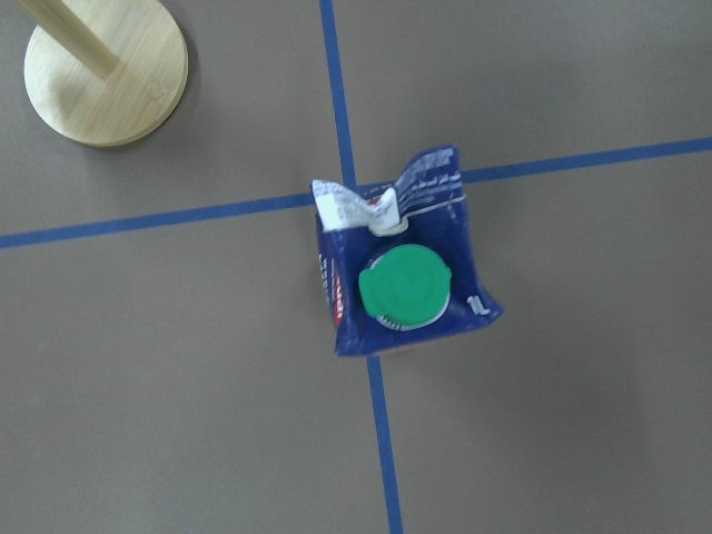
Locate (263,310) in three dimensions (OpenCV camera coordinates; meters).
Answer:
(-0.072, 0.031, 0.398)

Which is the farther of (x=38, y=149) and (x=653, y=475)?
(x=38, y=149)

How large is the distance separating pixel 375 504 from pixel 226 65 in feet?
1.18

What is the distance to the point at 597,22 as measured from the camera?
40.7 cm

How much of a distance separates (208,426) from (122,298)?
0.391 ft

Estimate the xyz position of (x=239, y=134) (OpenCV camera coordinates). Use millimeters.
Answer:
(-92, -107, 408)

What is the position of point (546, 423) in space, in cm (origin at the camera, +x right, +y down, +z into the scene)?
(14.2, 11.5, 38.7)

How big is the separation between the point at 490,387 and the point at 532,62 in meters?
0.26

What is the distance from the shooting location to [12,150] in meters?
0.41

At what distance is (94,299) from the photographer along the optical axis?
1.320ft

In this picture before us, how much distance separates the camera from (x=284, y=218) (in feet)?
1.32

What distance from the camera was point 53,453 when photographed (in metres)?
0.40

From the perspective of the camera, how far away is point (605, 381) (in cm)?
38.8

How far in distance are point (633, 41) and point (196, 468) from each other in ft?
1.55

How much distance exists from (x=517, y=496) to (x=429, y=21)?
1.219 feet

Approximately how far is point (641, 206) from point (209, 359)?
35.1cm

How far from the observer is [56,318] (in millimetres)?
402

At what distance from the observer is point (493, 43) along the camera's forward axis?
0.41 metres

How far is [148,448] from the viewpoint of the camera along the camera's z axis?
0.39 metres

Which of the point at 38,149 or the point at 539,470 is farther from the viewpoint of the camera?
the point at 38,149
